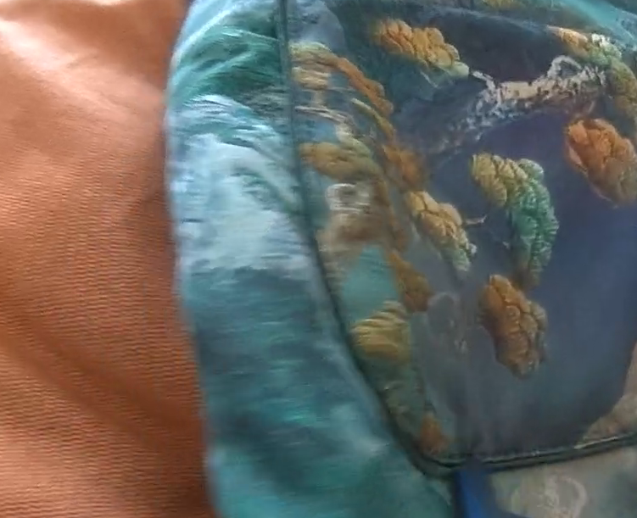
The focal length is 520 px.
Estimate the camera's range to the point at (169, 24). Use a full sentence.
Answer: In this image, the depth of the point at (169, 24) is roughly 17.4 centimeters.
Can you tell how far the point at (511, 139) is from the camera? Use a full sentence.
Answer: Relative to the camera, the point at (511, 139) sits at a depth of 13.2 centimeters.
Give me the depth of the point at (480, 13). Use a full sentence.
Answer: Measured from the camera, the point at (480, 13) is 14.6 centimeters away.
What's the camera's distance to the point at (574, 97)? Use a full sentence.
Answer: The estimated depth of the point at (574, 97) from the camera is 13.9 centimeters.
